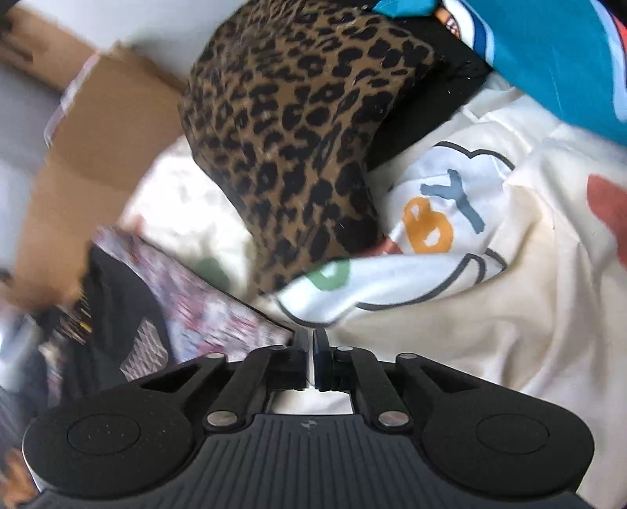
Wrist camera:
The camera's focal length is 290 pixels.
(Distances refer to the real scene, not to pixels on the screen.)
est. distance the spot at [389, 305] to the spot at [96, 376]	17.2 inches.
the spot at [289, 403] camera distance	6.9 inches.
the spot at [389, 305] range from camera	6.2 inches.
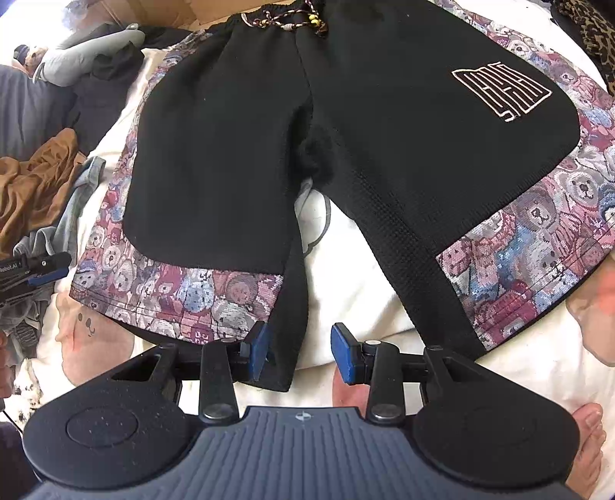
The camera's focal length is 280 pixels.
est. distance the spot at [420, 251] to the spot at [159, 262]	9.2 inches.
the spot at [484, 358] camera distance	5.7 inches.
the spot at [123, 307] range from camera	10.3 inches.
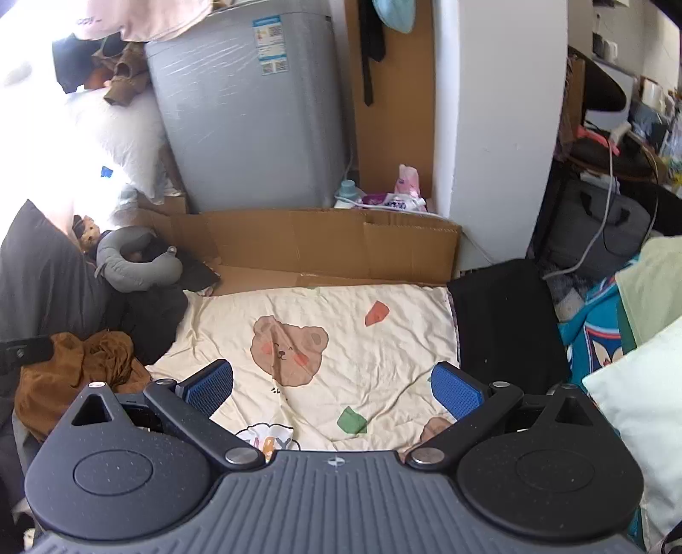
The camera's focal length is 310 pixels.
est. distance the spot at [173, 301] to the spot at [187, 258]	9.2 inches.
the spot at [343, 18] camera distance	29.6 inches.
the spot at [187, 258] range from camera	39.1 inches.
